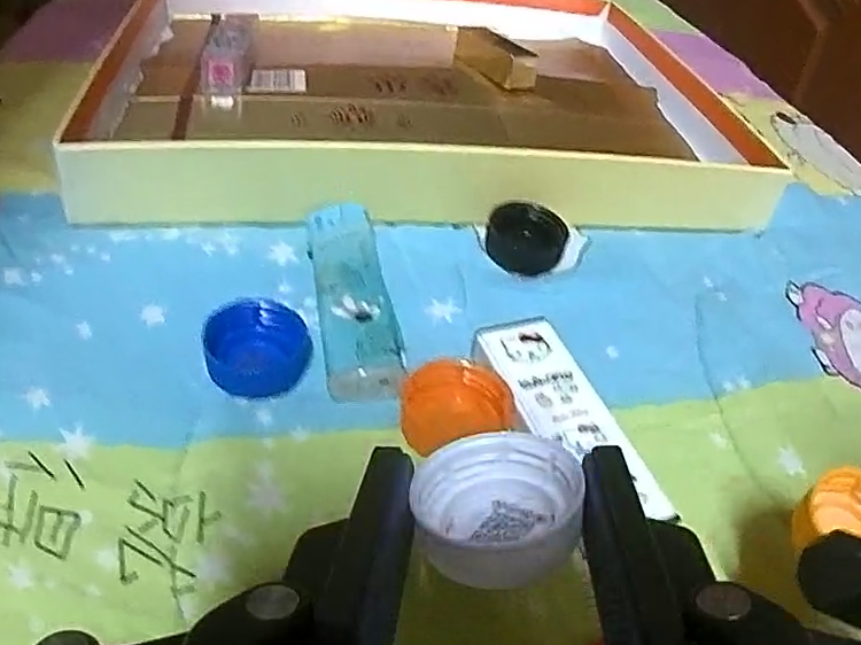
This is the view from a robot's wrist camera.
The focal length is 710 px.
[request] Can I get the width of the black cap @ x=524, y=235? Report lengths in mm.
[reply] 28
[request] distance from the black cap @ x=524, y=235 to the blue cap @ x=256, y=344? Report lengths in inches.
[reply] 4.0
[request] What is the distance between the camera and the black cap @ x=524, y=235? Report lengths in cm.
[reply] 24.9
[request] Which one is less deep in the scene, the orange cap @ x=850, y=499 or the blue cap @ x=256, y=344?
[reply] orange cap
